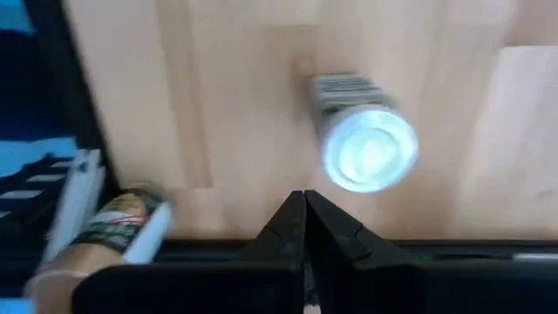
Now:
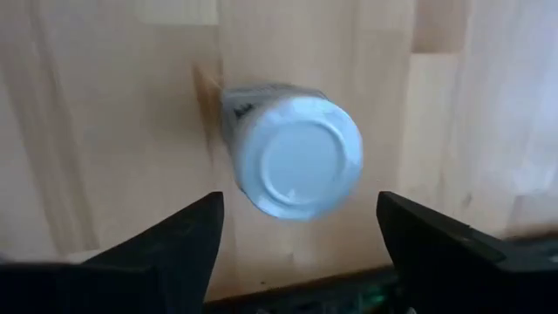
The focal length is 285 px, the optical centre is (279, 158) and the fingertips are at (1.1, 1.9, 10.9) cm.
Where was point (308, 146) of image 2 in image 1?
[373, 144]
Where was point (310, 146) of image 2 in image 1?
[375, 144]
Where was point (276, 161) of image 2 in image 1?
[349, 155]
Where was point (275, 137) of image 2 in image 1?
[349, 139]
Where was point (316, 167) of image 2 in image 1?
[378, 159]
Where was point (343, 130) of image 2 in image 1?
[400, 135]
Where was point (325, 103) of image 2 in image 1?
[388, 115]
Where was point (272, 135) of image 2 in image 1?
[347, 138]
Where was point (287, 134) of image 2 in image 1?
[358, 136]
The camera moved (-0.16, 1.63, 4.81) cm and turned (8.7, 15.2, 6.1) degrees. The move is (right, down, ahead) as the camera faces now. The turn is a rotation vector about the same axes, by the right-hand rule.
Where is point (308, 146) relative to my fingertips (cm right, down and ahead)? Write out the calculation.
In image 1: (373, 144)
Lens distortion: small
Without the rotation = (373, 144) rotated by (-8.7, -15.2, -6.1) degrees = (295, 182)
Shift in y = 182 - 146 = 36 px
Pixels from centre = 182 - 158 = 24 px
Depth = (focal length × move down - pixels from centre × move ahead) / shift = (285 × 1.63 - 24 × 4.81) / 36 = (464.55 - 115.44) / 36 = 349.11 / 36 = 9.7 cm
Right of the camera = (x - centre x) × depth / focal length = (308 - 279) × 9.7 / 285 = 1.0 cm
Down from the camera = (y - centre y) × depth / focal length = (146 - 158) × 9.7 / 285 = -0.4 cm
Offset = (right, down, depth) - fingertips = (1.0, -0.4, 9.7) - (1.1, 1.9, 10.9) = (-0.1, -2.3, -1.2) cm
If I closed now, would that point be between the fingertips? no
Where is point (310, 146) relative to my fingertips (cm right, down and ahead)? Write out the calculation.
In image 1: (375, 144)
Lens distortion: small
Without the rotation = (375, 144) rotated by (-8.7, -15.2, -6.1) degrees = (296, 181)
Shift in y = 181 - 146 = 35 px
Pixels from centre = 181 - 158 = 23 px
Depth = (focal length × move down - pixels from centre × move ahead) / shift = (285 × 1.63 - 23 × 4.81) / 35 = (464.55 - 110.63) / 35 = 353.92 / 35 = 10.1 cm
Right of the camera = (x - centre x) × depth / focal length = (310 - 279) × 10.1 / 285 = 1.1 cm
Down from the camera = (y - centre y) × depth / focal length = (146 - 158) × 10.1 / 285 = -0.4 cm
Offset = (right, down, depth) - fingertips = (1.1, -0.4, 10.1) - (1.1, 1.9, 10.9) = (0.0, -2.3, -0.8) cm
If I closed now, would that point be between the fingertips? no
